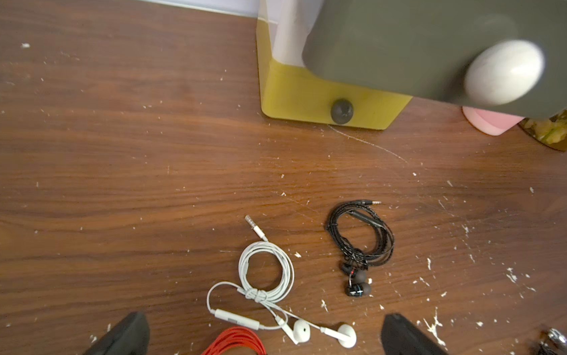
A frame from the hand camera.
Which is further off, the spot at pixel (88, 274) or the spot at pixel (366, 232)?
Of the pair the spot at pixel (88, 274) and the spot at pixel (366, 232), the one farther out is the spot at pixel (366, 232).
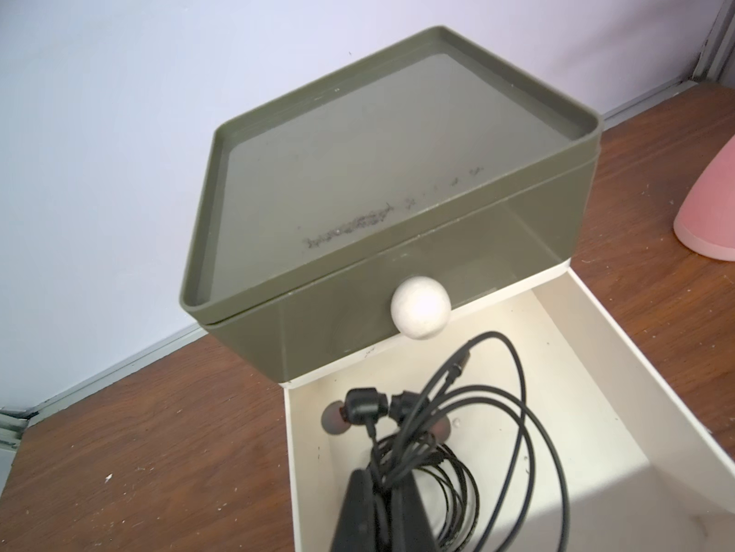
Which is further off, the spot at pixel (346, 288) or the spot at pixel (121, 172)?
Of the pair the spot at pixel (346, 288) and the spot at pixel (121, 172), the one farther out is the spot at pixel (121, 172).
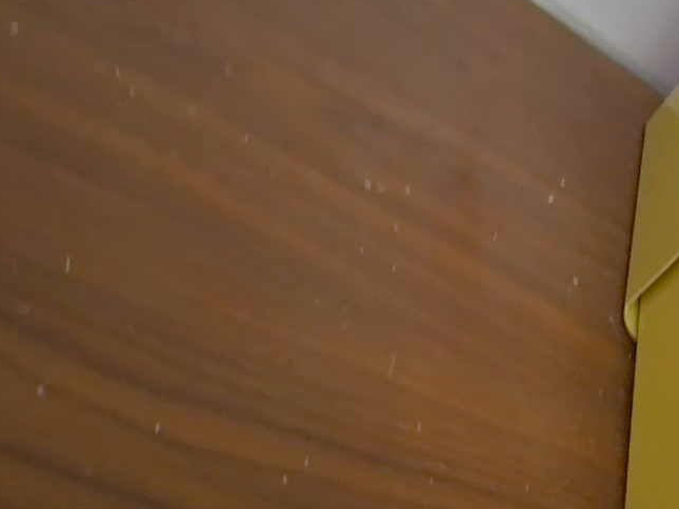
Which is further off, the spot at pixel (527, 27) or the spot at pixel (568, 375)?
Of the pair the spot at pixel (527, 27) and the spot at pixel (568, 375), the one farther out is the spot at pixel (527, 27).
